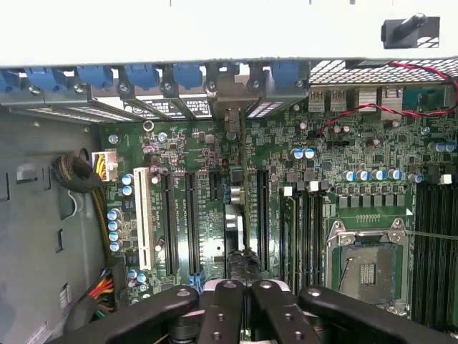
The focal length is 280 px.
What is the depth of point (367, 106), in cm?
20.7
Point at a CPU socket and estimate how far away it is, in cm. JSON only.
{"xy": [366, 269], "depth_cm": 25.4}
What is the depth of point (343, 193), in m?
0.249
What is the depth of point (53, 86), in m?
0.121
